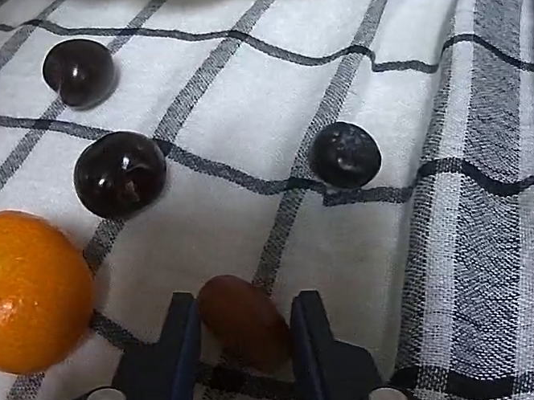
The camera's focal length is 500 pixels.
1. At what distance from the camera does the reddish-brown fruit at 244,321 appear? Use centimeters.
It's about 12.0 centimeters away.
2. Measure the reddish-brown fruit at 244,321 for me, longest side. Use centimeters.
My estimate is 3.0 centimeters.
